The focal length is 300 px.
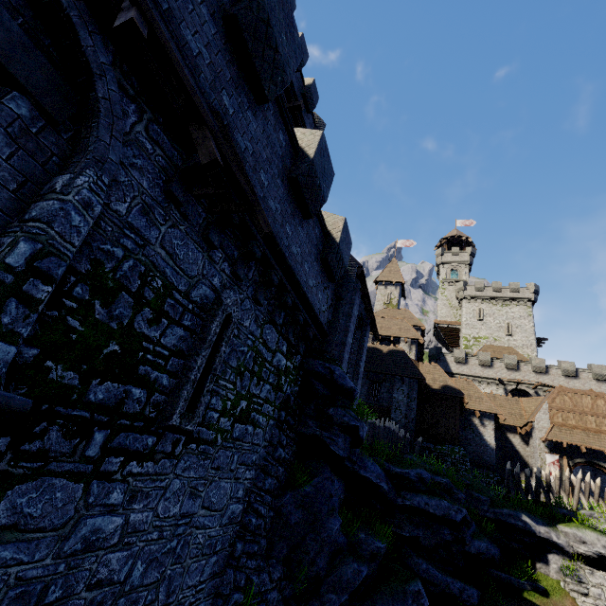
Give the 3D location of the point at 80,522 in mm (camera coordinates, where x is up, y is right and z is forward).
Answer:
(-2680, -2715, 3705)

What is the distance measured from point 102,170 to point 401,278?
41283 millimetres

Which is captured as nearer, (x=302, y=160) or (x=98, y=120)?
(x=98, y=120)

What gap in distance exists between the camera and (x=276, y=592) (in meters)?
7.79

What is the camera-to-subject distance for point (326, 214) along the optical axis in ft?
34.8

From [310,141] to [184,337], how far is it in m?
5.82

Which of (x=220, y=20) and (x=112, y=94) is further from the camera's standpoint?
(x=220, y=20)

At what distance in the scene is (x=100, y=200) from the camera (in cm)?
351

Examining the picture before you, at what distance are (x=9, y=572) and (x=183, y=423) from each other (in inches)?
89.8

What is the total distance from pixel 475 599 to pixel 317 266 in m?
14.7

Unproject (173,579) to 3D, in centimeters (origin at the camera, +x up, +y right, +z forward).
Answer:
(-475, -222, 520)

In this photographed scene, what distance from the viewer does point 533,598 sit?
13.2m

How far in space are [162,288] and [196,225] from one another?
4.18ft

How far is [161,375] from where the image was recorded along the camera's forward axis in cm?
469

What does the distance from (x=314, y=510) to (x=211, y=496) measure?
466 cm

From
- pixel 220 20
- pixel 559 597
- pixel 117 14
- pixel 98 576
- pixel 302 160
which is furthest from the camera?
pixel 559 597

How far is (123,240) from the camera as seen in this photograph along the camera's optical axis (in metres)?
3.98

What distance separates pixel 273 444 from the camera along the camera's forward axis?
26.7ft

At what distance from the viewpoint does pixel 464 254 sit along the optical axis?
59375 millimetres

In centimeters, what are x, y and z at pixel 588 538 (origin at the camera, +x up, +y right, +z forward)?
(-1113, 1351, 1434)

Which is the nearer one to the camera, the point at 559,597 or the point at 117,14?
the point at 117,14

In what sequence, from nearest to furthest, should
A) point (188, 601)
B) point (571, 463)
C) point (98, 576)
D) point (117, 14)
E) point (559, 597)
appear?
1. point (117, 14)
2. point (98, 576)
3. point (188, 601)
4. point (559, 597)
5. point (571, 463)

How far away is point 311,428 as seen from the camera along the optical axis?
9555mm
